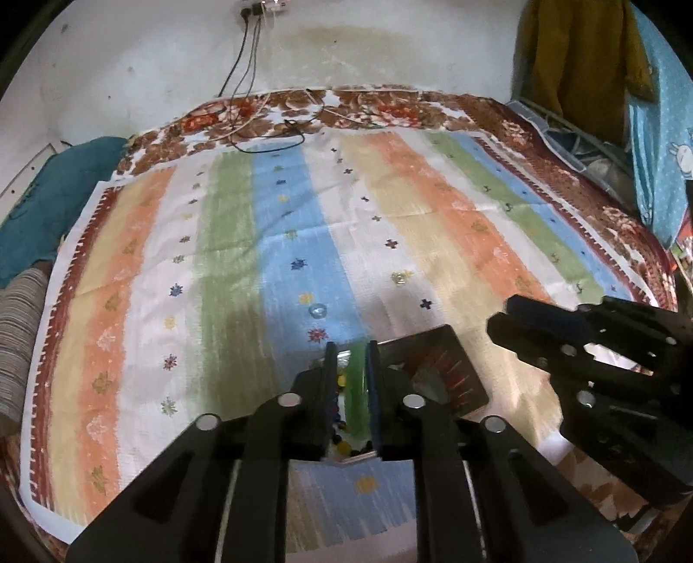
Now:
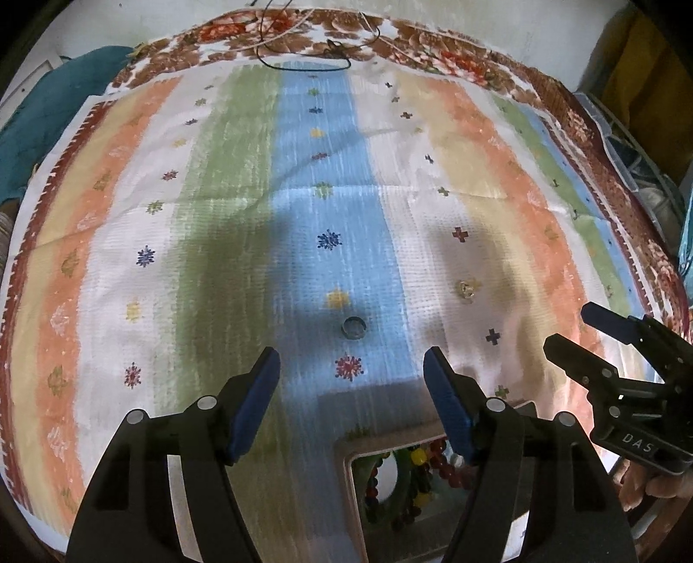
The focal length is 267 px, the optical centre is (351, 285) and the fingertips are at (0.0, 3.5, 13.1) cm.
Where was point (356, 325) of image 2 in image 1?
[320, 310]
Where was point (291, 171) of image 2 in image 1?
[268, 227]
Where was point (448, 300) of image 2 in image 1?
[385, 286]
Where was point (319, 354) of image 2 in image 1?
[296, 329]
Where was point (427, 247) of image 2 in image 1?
[366, 256]
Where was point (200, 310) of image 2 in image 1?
[217, 315]
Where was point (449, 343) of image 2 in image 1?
[389, 312]
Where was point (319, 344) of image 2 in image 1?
[296, 324]
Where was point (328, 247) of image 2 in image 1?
[297, 268]
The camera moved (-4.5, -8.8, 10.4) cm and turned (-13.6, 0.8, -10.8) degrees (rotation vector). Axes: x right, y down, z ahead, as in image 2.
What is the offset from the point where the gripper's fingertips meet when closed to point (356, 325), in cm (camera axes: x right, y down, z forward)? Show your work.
Match in image 1: (320, 310)
Lens distortion: small
With the camera's turn undone = (320, 310) rotated by (13.6, -0.8, 10.8) degrees = (318, 240)
Disparity in y = 240 − 325 = -85 px
Pixels from centre = 240 − 285 = -45 px
Depth = (focal length × move down − pixels from centre × move ahead) / disparity = (267 × (-8.8) − (-45) × 10.4) / (-85) = (-2349.6 − (-468)) / (-85) = -1881.6 / (-85) = 22.1 cm
Right of the camera = (x − centre x) × depth / focal length = (356 − 351) × 22.1 / 267 = 0.4 cm
Down from the camera = (y − centre y) × depth / focal length = (325 − 285) × 22.1 / 267 = 3.3 cm
From the fingertips = (right, down, depth) − fingertips = (0.4, 3.3, 22.1) − (0.0, 3.5, 13.1) = (0.4, -0.2, 9.0) cm
Between the fingers? no
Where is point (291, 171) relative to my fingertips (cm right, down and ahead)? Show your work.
Match in image 1: (268, 227)
Lens distortion: too large to triangulate
Depth by eye ≈ 27.2 cm
Right of the camera ≈ -6.7 cm
Down from the camera ≈ -12.7 cm
From the fingertips = (right, down, depth) − fingertips = (-6.7, -12.7, 27.2) − (0.0, 3.5, 13.1) = (-6.7, -16.2, 14.1) cm
Between the fingers? no
